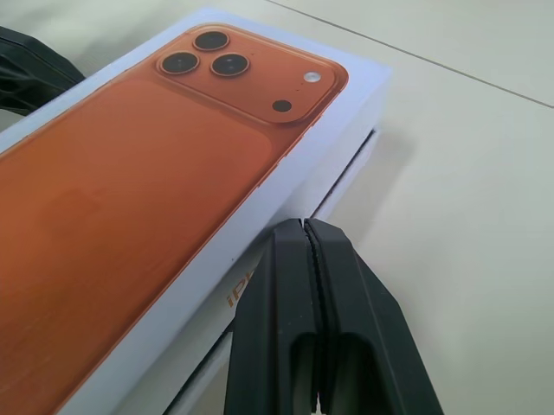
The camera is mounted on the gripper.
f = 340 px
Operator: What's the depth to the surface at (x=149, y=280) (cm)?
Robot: 8.0
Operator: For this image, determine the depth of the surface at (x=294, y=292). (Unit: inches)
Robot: 2.5
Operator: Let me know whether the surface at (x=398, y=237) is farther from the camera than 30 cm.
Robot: no
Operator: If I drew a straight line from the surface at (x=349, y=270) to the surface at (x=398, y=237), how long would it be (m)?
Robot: 0.087
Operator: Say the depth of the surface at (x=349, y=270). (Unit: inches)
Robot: 2.7
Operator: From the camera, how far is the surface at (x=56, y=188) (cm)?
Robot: 9.8
